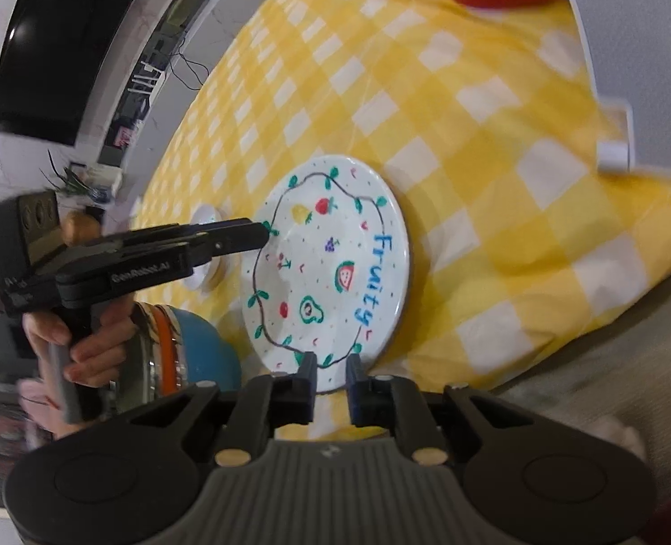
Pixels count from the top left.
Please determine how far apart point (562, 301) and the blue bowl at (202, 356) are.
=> 234 mm
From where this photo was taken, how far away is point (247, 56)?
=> 389 mm
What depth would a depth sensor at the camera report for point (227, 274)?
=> 317 mm
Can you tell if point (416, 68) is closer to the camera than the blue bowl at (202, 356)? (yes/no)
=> yes
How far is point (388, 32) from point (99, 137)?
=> 2207 mm
